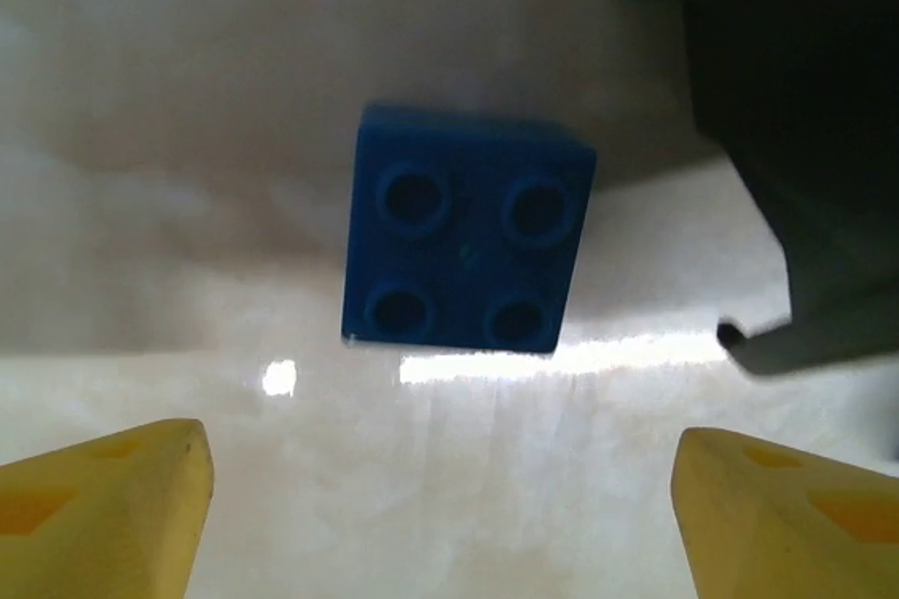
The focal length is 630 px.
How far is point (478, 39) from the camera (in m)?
0.094
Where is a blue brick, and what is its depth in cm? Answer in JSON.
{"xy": [469, 206], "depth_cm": 8.1}
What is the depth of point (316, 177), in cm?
10.0
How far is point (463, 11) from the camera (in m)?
0.093
